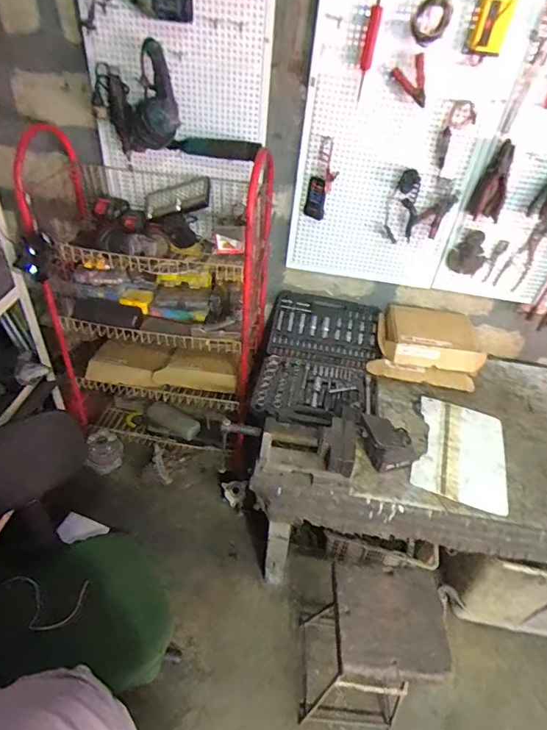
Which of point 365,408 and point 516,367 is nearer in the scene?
point 365,408

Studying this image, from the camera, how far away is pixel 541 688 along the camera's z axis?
1.373m

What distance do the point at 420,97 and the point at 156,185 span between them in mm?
756

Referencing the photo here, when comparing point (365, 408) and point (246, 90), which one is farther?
point (365, 408)

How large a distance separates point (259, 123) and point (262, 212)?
239 mm

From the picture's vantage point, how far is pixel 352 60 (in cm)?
114.3

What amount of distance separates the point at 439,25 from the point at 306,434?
1.044 metres

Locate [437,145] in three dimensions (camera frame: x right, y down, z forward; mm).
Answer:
(447, -596, 1233)

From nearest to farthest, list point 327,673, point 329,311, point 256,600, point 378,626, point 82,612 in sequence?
point 378,626 < point 82,612 < point 327,673 < point 256,600 < point 329,311

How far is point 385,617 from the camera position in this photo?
1.023 metres

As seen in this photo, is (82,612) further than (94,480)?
No

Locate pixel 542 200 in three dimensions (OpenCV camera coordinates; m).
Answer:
(0.759, -0.465, 1.280)

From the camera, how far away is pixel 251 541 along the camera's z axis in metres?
1.554

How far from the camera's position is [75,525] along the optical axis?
4.810 ft

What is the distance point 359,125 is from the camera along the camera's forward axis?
1.236 m

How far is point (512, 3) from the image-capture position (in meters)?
1.026

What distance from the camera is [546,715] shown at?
1325 mm

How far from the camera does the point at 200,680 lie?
129.5cm

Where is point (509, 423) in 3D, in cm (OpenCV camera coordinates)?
(75.4, 18.5, 145.7)

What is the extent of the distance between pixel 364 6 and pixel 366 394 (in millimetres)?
1011

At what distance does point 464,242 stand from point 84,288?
118.4 cm

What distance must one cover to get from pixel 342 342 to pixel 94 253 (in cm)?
83.2

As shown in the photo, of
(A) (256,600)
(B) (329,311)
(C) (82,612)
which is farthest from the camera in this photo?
(B) (329,311)
